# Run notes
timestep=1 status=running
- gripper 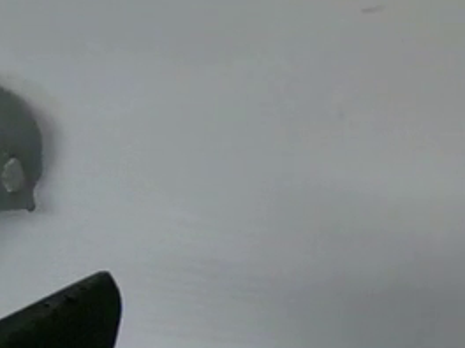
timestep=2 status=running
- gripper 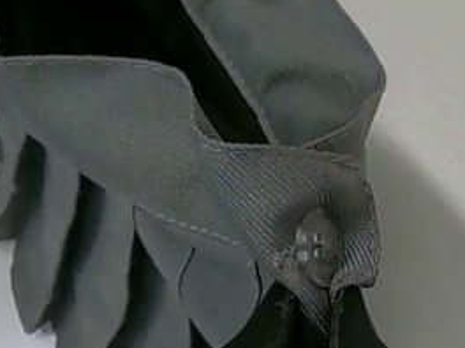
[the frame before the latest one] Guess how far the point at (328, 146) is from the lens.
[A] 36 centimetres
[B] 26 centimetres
A
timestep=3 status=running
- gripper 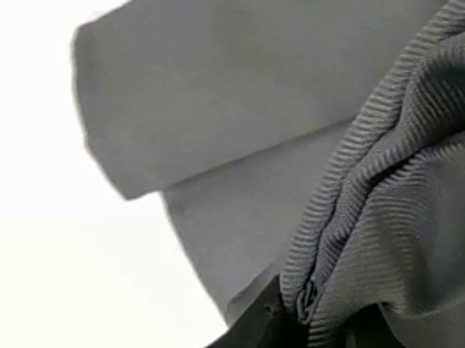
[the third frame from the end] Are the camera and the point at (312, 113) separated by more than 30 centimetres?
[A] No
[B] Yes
B
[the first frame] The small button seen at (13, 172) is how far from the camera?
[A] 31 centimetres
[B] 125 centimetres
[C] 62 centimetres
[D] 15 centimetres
A
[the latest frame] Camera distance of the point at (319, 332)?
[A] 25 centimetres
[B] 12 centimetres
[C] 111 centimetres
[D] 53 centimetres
B
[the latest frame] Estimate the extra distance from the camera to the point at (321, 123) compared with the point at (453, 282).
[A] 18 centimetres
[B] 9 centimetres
B
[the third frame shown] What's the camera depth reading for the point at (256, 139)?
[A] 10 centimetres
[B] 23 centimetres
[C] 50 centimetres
B
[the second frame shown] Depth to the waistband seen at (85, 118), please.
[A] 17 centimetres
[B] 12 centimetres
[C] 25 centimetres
A
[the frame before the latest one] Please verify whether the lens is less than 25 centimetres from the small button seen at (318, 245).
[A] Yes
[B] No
A
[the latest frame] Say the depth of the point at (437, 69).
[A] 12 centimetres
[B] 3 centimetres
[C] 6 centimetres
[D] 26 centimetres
A
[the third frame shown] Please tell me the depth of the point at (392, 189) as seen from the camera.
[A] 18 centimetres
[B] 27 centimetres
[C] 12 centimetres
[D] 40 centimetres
C
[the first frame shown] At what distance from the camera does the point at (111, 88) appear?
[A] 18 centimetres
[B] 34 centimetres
B
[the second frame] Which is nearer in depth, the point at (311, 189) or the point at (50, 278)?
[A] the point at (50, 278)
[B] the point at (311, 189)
B
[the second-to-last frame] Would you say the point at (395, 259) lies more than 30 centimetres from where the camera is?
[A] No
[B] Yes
B
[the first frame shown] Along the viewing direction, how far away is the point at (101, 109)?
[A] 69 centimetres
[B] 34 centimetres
B
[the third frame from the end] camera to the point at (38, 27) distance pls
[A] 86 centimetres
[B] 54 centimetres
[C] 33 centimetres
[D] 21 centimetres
C
